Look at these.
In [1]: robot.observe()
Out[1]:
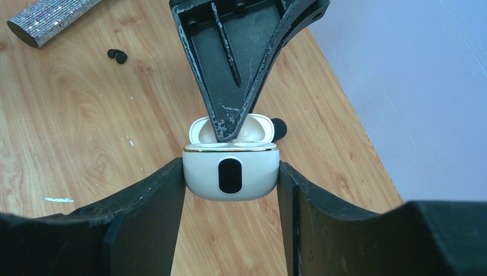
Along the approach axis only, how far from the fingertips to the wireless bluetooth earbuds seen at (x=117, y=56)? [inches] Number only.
9.6
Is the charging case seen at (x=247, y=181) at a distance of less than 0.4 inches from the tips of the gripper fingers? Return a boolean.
false
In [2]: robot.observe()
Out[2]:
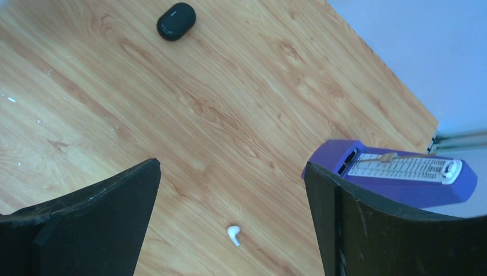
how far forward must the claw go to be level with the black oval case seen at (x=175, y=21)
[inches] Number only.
10.7
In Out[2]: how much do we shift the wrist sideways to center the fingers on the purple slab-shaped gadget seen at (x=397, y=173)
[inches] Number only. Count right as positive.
7.6
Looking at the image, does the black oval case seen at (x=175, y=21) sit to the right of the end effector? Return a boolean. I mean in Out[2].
false
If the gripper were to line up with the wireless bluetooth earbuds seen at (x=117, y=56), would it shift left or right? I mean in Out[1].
left
